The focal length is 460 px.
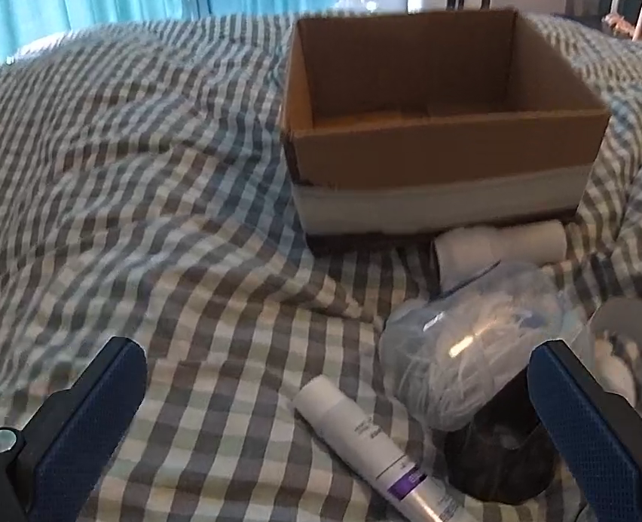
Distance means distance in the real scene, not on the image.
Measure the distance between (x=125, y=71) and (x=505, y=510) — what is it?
1.688 feet

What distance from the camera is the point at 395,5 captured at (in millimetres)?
2090

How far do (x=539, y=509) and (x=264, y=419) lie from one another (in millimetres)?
148

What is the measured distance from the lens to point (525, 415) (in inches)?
8.28

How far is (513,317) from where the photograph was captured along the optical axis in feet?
0.76

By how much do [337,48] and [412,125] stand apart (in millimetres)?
186

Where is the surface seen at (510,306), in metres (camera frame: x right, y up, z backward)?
(0.100, -0.026, -0.232)

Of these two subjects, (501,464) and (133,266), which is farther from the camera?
(133,266)

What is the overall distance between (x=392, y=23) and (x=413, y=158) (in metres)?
0.19

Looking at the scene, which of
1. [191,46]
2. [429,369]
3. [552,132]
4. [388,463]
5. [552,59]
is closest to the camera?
[388,463]

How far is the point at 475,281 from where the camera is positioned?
23.4cm

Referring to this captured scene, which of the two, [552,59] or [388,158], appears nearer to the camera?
[388,158]

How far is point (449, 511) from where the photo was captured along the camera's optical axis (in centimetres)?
16.3

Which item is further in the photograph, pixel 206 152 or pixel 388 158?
pixel 206 152

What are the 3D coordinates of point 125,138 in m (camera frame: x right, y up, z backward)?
(-0.163, 0.098, -0.351)

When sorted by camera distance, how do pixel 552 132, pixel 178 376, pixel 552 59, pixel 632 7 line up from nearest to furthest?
1. pixel 178 376
2. pixel 552 132
3. pixel 552 59
4. pixel 632 7

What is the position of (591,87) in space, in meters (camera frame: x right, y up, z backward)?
(0.191, 0.118, -0.270)

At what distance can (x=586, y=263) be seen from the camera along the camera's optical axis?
30.3 centimetres

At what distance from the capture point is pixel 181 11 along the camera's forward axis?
2.07 m

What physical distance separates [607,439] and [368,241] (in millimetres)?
265

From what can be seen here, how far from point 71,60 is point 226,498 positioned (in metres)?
0.53

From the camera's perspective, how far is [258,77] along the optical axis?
533 mm

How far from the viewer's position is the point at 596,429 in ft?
0.24
